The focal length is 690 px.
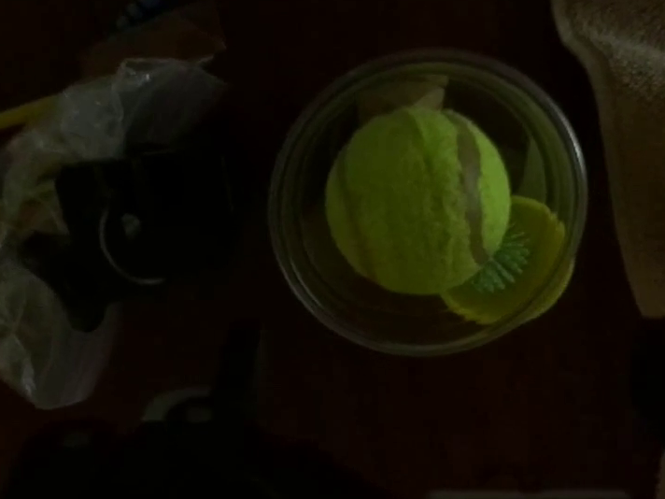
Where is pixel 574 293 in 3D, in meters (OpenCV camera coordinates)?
(0.119, 0.022, 0.339)

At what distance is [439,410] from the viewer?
0.36m

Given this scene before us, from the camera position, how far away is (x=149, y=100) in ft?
0.86

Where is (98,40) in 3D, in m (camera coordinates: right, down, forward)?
(-0.100, -0.089, 0.291)

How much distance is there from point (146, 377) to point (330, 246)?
18.0cm

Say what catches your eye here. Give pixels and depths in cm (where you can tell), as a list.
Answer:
- clear plastic bag (38, 331)
- ball (416, 200): 17.2 cm

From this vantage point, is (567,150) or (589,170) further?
(589,170)

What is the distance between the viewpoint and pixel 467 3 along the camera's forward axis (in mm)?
287

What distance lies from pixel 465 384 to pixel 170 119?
0.20 metres

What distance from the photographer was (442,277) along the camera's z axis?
179mm

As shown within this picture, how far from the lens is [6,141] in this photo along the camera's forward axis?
0.31m

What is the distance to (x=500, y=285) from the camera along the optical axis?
213 millimetres

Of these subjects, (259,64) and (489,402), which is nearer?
(259,64)

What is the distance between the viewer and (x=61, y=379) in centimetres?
30.1

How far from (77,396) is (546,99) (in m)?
0.24

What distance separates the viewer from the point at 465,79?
0.20 meters

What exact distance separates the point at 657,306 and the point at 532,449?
0.332ft

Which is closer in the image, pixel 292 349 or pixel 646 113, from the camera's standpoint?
pixel 646 113
